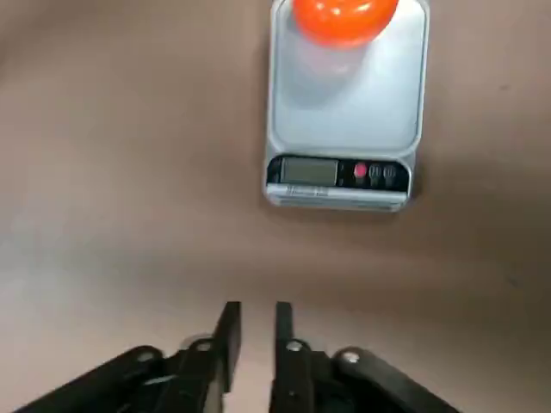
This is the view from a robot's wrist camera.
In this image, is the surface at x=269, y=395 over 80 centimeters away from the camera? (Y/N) N
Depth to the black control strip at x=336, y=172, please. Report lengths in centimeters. 33 centimeters
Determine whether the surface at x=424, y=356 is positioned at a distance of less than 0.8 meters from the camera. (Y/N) Y
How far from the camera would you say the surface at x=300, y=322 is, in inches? 15 inches
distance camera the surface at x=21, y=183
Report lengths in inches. 14 inches
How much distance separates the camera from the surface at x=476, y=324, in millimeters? 364 millimeters
